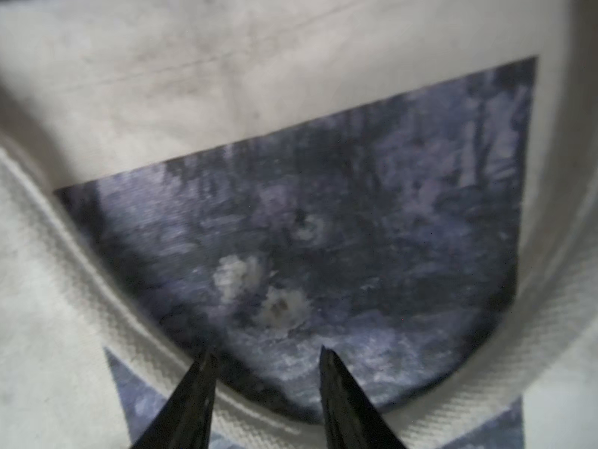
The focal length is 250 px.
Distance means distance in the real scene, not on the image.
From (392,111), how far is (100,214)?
0.121 metres

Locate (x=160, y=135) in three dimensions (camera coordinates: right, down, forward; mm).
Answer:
(-53, -31, 89)

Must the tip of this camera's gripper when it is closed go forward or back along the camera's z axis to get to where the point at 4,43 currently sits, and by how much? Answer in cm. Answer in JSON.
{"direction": "back", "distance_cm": 1.9}

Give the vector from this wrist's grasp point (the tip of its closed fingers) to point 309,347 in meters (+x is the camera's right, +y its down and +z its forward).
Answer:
(0.015, 0.006, 0.028)

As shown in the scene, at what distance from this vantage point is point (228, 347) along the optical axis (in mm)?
119

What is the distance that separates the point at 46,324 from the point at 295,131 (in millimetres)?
130

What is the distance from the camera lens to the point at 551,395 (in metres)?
0.130

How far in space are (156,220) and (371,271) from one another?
0.095 metres

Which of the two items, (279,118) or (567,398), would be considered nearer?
(279,118)

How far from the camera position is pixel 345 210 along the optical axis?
0.107 meters

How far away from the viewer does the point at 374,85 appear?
95 mm

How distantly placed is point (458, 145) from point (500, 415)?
12.2cm

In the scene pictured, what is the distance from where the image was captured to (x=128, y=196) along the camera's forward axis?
0.094 metres

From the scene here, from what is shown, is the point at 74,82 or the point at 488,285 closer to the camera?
the point at 74,82

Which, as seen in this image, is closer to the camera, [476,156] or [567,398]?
[476,156]

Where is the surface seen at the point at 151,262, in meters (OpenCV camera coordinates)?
(-0.065, 0.015, 0.103)

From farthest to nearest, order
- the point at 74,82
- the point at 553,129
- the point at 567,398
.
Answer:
1. the point at 567,398
2. the point at 553,129
3. the point at 74,82

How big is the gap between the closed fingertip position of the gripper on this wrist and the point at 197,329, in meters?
0.043

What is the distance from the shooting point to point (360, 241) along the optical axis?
11.1 centimetres

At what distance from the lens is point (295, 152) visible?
0.320 ft

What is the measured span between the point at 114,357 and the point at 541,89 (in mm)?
199

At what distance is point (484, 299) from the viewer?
12.1cm

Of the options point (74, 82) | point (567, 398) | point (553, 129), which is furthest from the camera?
point (567, 398)

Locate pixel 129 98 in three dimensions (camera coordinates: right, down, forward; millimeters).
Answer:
(-62, -43, 85)

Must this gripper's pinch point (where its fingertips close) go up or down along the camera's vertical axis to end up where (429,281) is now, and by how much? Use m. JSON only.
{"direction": "up", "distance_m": 0.026}

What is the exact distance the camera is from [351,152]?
0.328 feet

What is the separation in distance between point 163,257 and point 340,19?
109mm
